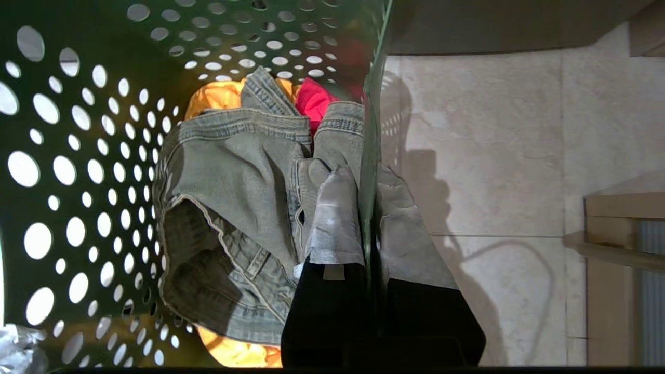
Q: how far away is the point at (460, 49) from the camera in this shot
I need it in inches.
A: 29.7 inches
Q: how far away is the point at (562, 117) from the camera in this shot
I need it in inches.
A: 30.0 inches
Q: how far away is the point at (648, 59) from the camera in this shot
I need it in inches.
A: 29.7 inches
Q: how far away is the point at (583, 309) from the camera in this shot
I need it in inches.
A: 29.1 inches
